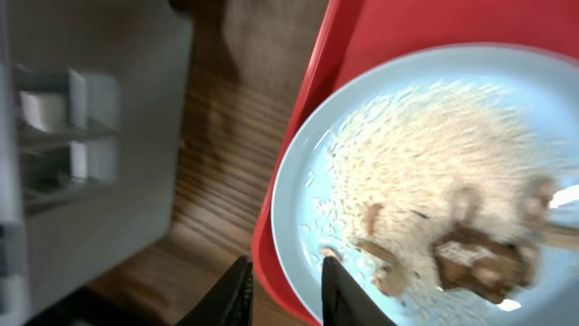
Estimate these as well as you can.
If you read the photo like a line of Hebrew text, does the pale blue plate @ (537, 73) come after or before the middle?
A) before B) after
A) before
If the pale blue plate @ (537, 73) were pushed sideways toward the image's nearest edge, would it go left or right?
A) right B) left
A) right
